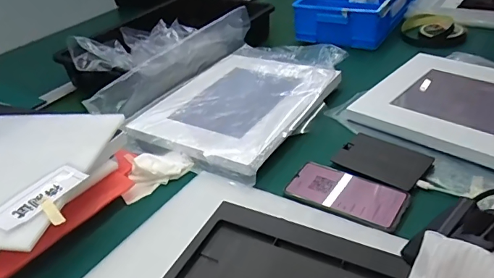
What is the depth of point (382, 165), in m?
0.61
